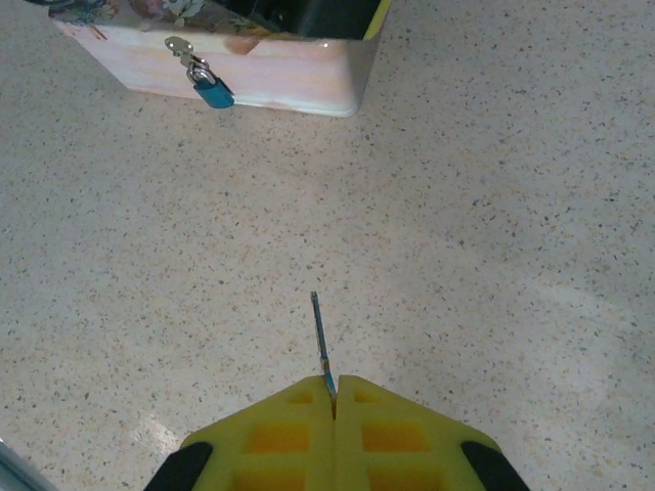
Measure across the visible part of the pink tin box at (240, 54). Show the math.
Physical size ≈ 24.6 cm
Endpoints: (64, 33), (370, 70)
Size in the image = sqrt((370 - 64)^2 + (70 - 33)^2) = 308 px
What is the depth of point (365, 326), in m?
0.28
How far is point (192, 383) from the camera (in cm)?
29.4
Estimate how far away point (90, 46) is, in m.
0.33
